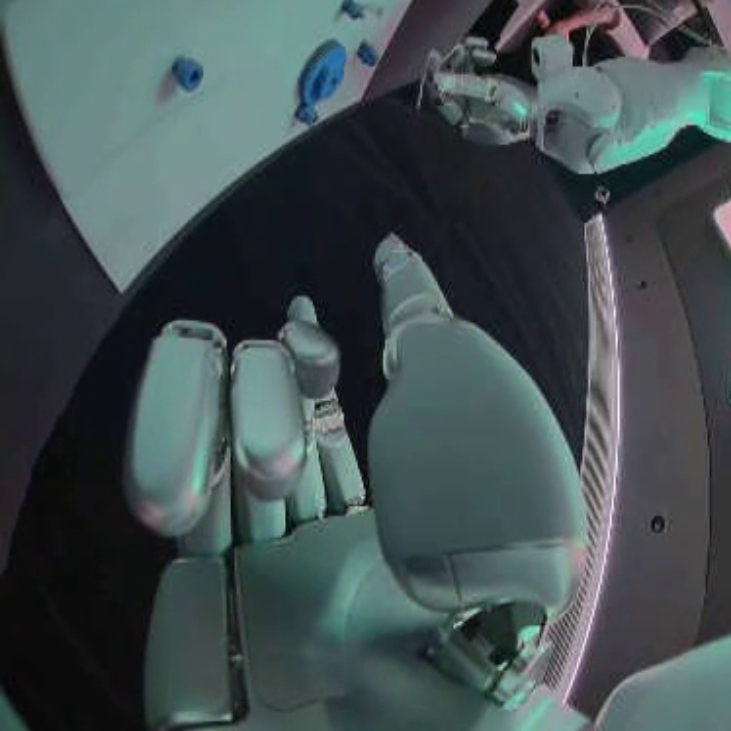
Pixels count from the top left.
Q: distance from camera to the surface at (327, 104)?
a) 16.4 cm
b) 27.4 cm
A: b
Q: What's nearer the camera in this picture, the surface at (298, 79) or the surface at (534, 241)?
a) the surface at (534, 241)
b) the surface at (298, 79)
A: b
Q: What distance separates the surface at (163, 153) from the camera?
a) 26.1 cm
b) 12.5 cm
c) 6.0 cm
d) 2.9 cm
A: b
